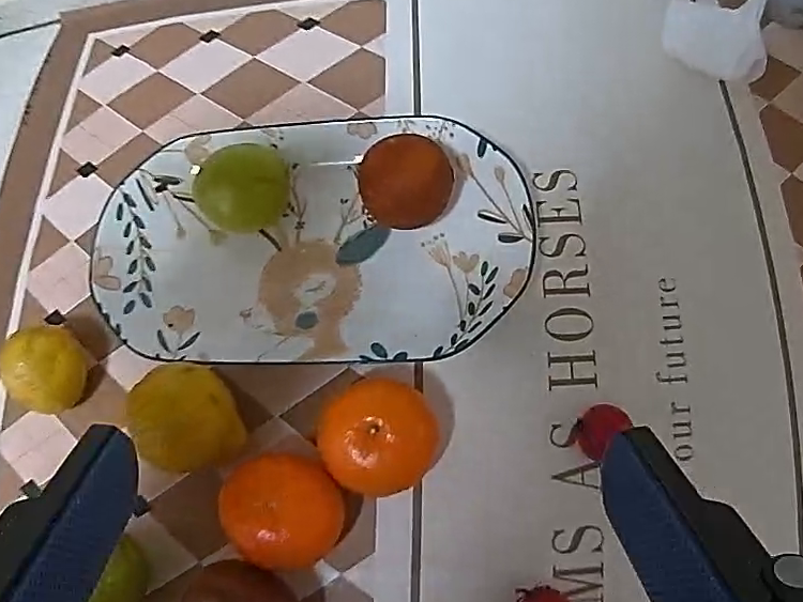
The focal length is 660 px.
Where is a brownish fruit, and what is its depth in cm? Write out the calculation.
Position in the image: (404, 172)
Edge pixels: (397, 135), (416, 229)
Apparent size = √((416 - 397)² + (229 - 135)²) = 96 px
Actual size ≈ 5.5 cm
Distance from the camera = focal length · actual size / apparent size = 660 · 5.5 / 96 = 37.8 cm
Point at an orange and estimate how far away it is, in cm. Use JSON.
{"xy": [278, 506], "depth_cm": 31.0}
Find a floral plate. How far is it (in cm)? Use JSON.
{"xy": [320, 288], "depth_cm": 39.9}
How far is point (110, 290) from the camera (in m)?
0.403
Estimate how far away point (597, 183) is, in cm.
40.7
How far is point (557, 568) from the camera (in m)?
0.319
